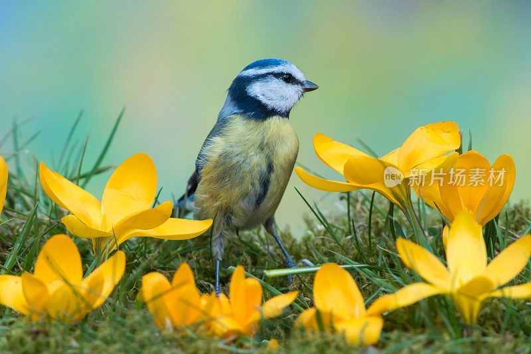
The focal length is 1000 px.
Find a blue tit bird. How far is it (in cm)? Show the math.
Position in the image: (249, 154)
Edges: (217, 293), (277, 60)
Apparent size = sqrt((277 - 217)^2 + (293 - 60)^2) = 241 px
Actual size ≈ 10.5 cm
Depth = focal length * actual size / apparent size = 1000 * 10.5 / 241 = 43.6 cm
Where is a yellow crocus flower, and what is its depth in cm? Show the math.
Position in the image: (119, 206)
Edges: (44, 191), (210, 223)
Apparent size = sqrt((210 - 44)^2 + (223 - 191)^2) = 169 px
Actual size ≈ 5.8 cm
Depth = focal length * actual size / apparent size = 1000 * 5.8 / 169 = 34.3 cm
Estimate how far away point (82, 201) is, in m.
0.35
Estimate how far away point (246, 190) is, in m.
0.43
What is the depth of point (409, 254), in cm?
30.1
